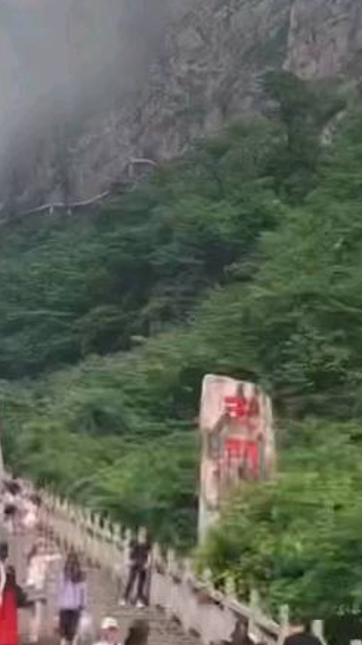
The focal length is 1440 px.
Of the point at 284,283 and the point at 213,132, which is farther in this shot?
the point at 213,132

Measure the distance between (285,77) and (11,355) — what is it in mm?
16728

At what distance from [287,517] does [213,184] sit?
1506 inches

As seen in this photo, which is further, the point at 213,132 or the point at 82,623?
the point at 213,132

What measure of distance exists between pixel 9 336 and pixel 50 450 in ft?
92.1

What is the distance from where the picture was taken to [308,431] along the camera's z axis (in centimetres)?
2545

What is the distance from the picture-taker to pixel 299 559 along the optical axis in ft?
48.9

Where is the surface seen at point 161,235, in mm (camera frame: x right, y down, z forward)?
(-709, -3180, 53081)

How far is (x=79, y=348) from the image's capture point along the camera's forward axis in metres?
55.4

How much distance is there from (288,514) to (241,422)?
114 inches

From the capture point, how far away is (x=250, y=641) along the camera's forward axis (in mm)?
10173

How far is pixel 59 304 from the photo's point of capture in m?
57.6

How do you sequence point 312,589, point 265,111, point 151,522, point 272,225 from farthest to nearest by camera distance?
point 265,111, point 272,225, point 151,522, point 312,589

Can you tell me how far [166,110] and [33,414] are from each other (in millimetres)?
39339

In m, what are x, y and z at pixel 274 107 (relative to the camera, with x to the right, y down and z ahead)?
(4.10, -9.47, 63.78)

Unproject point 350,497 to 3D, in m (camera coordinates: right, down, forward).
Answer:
(1.92, 1.98, 16.28)

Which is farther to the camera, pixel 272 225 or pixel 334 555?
pixel 272 225

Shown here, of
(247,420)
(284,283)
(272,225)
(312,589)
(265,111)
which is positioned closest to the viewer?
(312,589)

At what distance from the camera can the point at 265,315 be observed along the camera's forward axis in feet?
104

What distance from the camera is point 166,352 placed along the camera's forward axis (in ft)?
117

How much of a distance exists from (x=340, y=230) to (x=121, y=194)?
34378 millimetres

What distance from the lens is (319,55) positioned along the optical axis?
63777 millimetres

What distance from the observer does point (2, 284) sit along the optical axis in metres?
69.1
